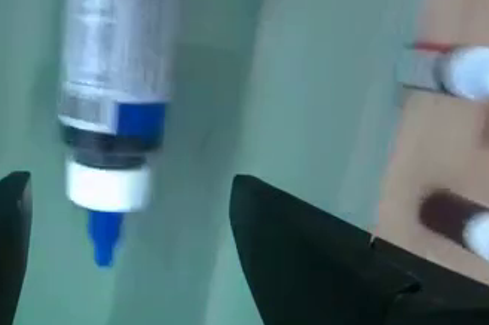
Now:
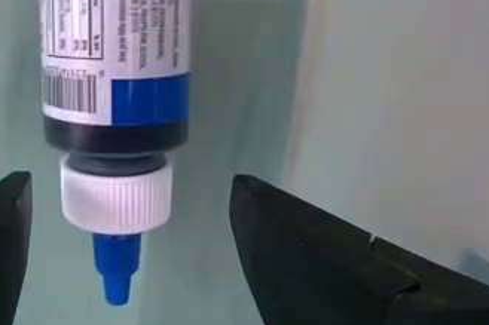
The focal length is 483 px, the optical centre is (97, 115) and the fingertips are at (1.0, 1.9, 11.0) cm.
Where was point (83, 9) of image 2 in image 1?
[99, 53]
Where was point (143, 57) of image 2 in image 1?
[139, 88]
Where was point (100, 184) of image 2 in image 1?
[96, 174]
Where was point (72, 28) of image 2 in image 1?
[89, 65]
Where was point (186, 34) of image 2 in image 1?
[169, 73]
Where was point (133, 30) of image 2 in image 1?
[134, 70]
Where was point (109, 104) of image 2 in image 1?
[112, 118]
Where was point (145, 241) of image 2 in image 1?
[127, 220]
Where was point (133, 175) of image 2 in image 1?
[121, 169]
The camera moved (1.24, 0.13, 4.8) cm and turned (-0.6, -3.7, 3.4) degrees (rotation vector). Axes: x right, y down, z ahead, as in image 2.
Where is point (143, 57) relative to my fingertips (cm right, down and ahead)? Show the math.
Same point in image 1: (139, 88)
Lens distortion: small
With the camera's turn undone = (139, 88) rotated by (0.6, 3.7, -3.4) degrees = (169, 79)
Parallax in x = 169 − 143 = 26 px
Pixels from centre = 169 − 97 = 72 px
Depth = (focal length × move right − pixels from centre × move ahead) / parallax = (483 × 1.24 − 72 × 4.8) / 26 = (598.92 − 345.6) / 26 = 253.32 / 26 = 9.7 cm
Right of the camera = (x − centre x) × depth / focal length = (143 − 97) × 9.7 / 483 = 0.9 cm
Down from the camera = (y − centre y) × depth / focal length = (57 − 115) × 9.7 / 483 = -1.2 cm
Offset = (right, down, depth) − fingertips = (0.9, -1.2, 9.7) − (1.0, 1.9, 11.0) = (-0.1, -3.1, -1.3) cm
Would closing now pinch that exact spot? no
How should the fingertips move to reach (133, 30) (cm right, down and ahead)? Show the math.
Same point in image 1: (134, 70)
Lens distortion: small
With the camera's turn undone = (134, 70) rotated by (0.6, 3.7, -3.4) degrees = (163, 62)
Parallax in y = 62 − 30 = 32 px
Pixels from centre = 62 − 115 = -53 px
Depth = (focal length × move down − pixels from centre × move ahead) / parallax = (483 × 0.13 − (-53) × 4.8) / 32 = (62.79 − (-254.4)) / 32 = 317.19 / 32 = 9.9 cm
Right of the camera = (x − centre x) × depth / focal length = (133 − 97) × 9.9 / 483 = 0.7 cm
Down from the camera = (y − centre y) × depth / focal length = (30 − 115) × 9.9 / 483 = -1.7 cm
Offset = (right, down, depth) − fingertips = (0.7, -1.7, 9.9) − (1.0, 1.9, 11.0) = (-0.3, -3.6, -1.1) cm
Would closing now pinch that exact spot? no
